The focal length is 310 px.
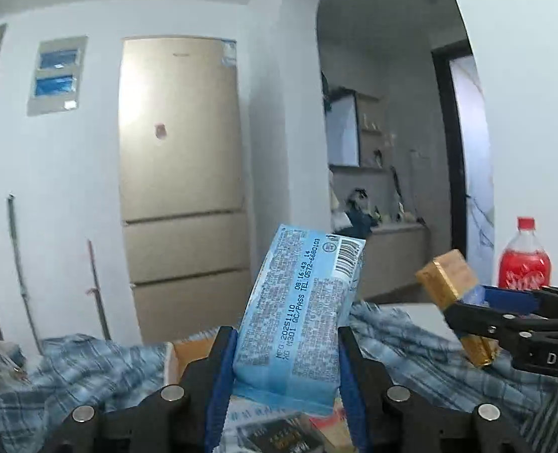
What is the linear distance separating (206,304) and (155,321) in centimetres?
22.9

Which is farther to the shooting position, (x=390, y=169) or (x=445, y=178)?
(x=390, y=169)

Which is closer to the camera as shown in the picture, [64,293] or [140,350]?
[140,350]

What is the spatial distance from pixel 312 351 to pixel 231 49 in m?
1.47

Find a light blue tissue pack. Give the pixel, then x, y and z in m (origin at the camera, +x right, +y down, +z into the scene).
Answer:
[297, 312], at (0.007, 0.031, 0.108)

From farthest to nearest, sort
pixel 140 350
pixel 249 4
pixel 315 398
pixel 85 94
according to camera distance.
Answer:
pixel 249 4 > pixel 85 94 > pixel 140 350 > pixel 315 398

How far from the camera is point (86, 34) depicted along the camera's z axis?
1347mm

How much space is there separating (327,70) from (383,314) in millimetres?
2079

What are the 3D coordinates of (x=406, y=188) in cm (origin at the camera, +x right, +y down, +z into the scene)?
(101.0, -31.9, 229.5)

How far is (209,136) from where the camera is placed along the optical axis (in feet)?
4.06

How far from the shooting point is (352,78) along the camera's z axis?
86.62 inches

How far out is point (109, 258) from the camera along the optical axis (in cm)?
149.3

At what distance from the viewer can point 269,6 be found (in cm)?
151.0

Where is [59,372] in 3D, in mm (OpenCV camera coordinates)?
(-332, 207, 336)

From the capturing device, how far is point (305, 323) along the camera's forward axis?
10.4 cm

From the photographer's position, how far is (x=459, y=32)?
165.3cm

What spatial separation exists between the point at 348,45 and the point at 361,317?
239.9 cm

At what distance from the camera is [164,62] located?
112.9 centimetres
